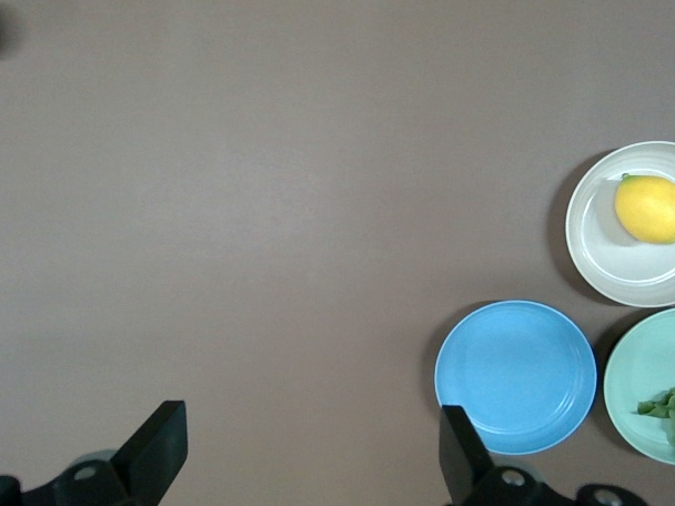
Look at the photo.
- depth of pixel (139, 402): 23.7 inches
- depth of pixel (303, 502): 23.1 inches
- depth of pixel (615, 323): 21.1 inches
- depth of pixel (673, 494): 21.2 inches
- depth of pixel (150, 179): 23.0 inches
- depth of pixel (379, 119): 21.7 inches
